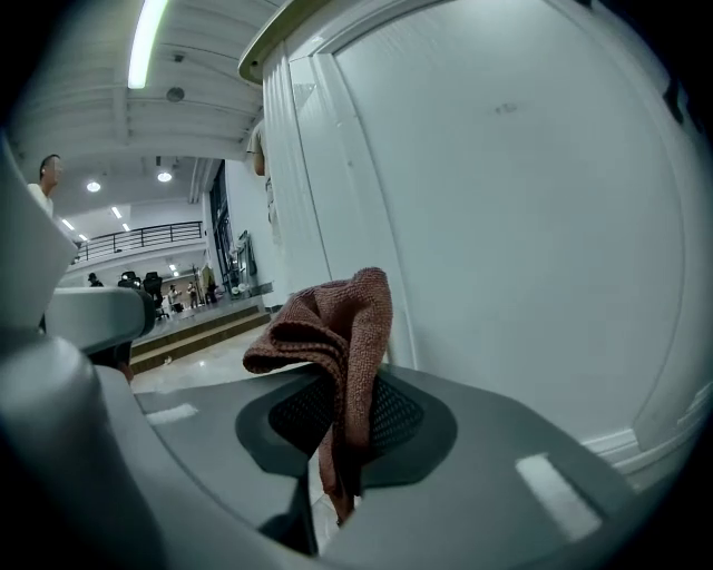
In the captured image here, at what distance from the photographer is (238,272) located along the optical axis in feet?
9.486

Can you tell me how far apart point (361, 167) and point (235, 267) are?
384.0 cm

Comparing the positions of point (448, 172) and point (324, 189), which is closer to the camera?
point (448, 172)

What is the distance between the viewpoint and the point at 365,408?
78mm

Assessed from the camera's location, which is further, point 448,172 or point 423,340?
point 423,340

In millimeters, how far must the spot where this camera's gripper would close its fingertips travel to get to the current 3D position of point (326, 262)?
68

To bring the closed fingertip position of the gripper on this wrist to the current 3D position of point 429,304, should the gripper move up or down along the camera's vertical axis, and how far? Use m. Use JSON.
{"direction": "up", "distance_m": 0.039}

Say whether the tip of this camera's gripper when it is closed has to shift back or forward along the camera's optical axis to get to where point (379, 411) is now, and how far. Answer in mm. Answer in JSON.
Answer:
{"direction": "back", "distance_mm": 28}

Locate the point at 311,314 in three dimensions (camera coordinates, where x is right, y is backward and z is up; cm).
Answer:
(-2.7, -9.9, -2.1)

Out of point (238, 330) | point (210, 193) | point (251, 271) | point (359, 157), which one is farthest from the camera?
point (210, 193)

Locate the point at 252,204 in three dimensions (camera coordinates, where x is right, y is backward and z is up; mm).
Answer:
(-1681, -2346, 1221)

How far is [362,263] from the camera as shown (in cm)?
10.4

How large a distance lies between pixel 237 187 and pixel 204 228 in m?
3.953

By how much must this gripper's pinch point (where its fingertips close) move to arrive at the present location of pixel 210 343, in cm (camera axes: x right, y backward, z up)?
(-143.7, -119.0, -58.0)

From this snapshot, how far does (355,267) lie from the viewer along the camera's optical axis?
107mm

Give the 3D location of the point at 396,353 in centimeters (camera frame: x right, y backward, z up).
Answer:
(2.6, -10.4, -4.9)

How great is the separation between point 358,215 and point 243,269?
333.6cm

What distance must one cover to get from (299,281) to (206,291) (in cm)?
694.8

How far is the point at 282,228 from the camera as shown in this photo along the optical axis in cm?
14.2

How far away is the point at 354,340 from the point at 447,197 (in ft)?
0.279

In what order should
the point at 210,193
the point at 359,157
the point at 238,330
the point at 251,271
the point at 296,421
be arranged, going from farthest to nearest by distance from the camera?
1. the point at 210,193
2. the point at 251,271
3. the point at 238,330
4. the point at 359,157
5. the point at 296,421

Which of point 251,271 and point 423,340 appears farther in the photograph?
point 251,271

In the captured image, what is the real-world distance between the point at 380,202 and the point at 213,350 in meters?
1.836

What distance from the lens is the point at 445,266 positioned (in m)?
0.080

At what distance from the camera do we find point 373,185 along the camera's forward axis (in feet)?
0.295

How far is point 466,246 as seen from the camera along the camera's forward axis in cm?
7.3

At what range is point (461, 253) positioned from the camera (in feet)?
0.245
